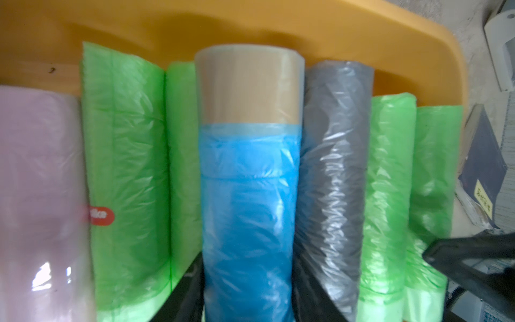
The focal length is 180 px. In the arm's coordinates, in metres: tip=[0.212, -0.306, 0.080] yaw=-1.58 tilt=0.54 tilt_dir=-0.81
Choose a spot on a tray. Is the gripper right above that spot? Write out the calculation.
Tray: pixel (278, 25)
Going straight down, the gripper lands at: (249, 257)
Gap right in the picture ≈ 0.021 m
Gap up in the picture ≈ 0.115 m
Picture right, in the arm's axes = (cos(yaw), sin(yaw)) = (cos(-1.58), sin(-1.58)) = (-0.009, -1.000)
Picture up, in the arm's axes = (-sin(yaw), cos(yaw)) = (1.000, -0.009)
Move = gap right · picture right + gap up · picture up = 0.021 · (-0.009, -1.000) + 0.115 · (1.000, -0.009) = (0.115, -0.022) m
Target = tip + move = (0.212, -0.306) + (0.115, -0.022) = (0.327, -0.328) m
Length of the move = √(0.115² + (-0.022)²) = 0.117 m
Lined up (within 0.02 m)? 0.117 ≥ 0.02, so no
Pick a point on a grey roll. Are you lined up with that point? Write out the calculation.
Grey roll: pixel (334, 167)
Going straight down, the gripper lands at: (249, 257)
Gap right in the picture ≈ 0.035 m
Gap up in the picture ≈ 0.046 m
Picture right, in the arm's axes = (cos(yaw), sin(yaw)) = (cos(-1.58), sin(-1.58)) = (-0.009, -1.000)
Picture up, in the arm's axes = (-sin(yaw), cos(yaw)) = (1.000, -0.009)
Move = gap right · picture right + gap up · picture up = 0.035 · (-0.009, -1.000) + 0.046 · (1.000, -0.009) = (0.046, -0.035) m
Target = tip + move = (0.212, -0.306) + (0.046, -0.035) = (0.258, -0.341) m
Length of the move = √(0.046² + (-0.035)²) = 0.058 m
Lined up (within 0.02 m)? 0.058 ≥ 0.02, so no
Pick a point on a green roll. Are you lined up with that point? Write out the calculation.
Green roll: pixel (125, 156)
Going straight down, the gripper lands at: (249, 257)
Gap right in the picture ≈ -0.056 m
Gap up in the picture ≈ 0.050 m
Picture right, in the arm's axes = (cos(yaw), sin(yaw)) = (cos(-1.58), sin(-1.58)) = (-0.009, -1.000)
Picture up, in the arm's axes = (-sin(yaw), cos(yaw)) = (1.000, -0.009)
Move = gap right · picture right + gap up · picture up = -0.056 · (-0.009, -1.000) + 0.050 · (1.000, -0.009) = (0.051, 0.056) m
Target = tip + move = (0.212, -0.306) + (0.051, 0.056) = (0.263, -0.250) m
Length of the move = √(0.051² + 0.056²) = 0.076 m
Lined up (within 0.02 m)? 0.076 ≥ 0.02, so no
